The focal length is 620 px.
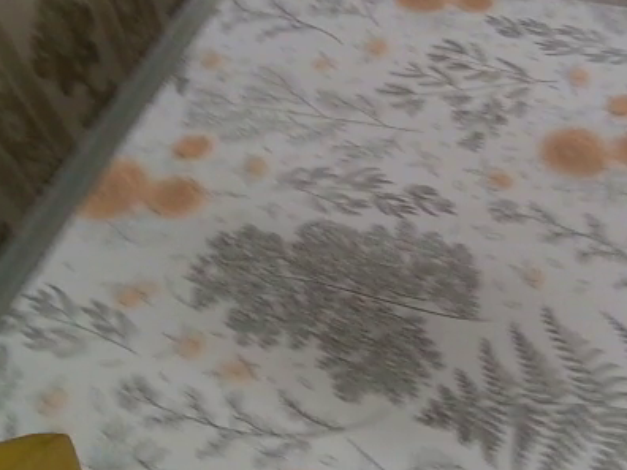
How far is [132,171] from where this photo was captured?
393 millimetres

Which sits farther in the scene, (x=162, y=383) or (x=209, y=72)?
(x=209, y=72)

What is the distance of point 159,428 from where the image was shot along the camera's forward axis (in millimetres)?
298

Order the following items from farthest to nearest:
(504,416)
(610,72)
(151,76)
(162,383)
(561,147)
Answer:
(151,76)
(610,72)
(561,147)
(162,383)
(504,416)

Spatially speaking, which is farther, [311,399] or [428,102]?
[428,102]

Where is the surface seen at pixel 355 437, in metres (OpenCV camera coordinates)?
(0.020, 0.093, 0.284)

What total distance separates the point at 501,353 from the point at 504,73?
0.670ft

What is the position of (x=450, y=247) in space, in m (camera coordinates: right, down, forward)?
(0.076, 0.007, 0.335)

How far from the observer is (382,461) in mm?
276

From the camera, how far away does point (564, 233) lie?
332 millimetres

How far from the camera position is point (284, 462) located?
0.282 meters

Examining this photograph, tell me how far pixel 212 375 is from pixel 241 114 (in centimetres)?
18.0

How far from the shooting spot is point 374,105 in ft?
1.323

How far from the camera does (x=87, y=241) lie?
0.367 meters

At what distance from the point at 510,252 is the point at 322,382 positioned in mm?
124

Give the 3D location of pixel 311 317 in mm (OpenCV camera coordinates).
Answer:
(-1, 43, 321)

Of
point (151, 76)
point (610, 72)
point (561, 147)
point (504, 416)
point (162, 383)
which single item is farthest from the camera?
point (151, 76)

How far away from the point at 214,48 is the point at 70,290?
0.671 ft

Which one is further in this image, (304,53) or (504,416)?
(304,53)

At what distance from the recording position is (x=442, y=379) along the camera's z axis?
294 mm

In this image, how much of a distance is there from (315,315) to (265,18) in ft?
0.834

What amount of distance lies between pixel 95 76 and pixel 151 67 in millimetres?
55

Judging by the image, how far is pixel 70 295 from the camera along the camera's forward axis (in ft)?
1.137
